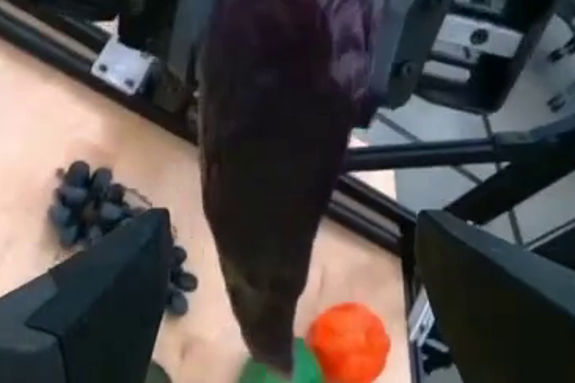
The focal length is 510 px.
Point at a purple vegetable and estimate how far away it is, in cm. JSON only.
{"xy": [288, 99], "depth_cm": 9.3}
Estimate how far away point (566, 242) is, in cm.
229.6
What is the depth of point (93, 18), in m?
0.19
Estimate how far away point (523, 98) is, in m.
3.99
